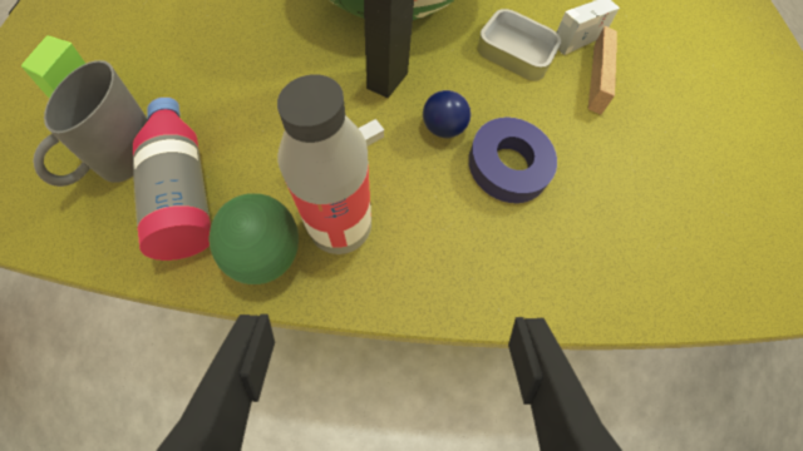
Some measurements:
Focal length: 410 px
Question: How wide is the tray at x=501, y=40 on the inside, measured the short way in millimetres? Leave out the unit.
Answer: 60

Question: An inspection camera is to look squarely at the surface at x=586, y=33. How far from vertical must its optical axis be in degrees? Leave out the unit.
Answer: 90

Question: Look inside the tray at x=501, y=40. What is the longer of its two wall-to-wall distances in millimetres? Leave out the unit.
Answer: 67

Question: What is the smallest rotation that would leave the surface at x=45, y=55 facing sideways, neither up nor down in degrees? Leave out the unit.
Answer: 90

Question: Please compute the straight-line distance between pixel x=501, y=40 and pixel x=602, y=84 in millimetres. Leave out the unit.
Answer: 115

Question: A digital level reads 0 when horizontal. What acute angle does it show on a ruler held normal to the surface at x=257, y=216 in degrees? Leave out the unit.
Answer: 68

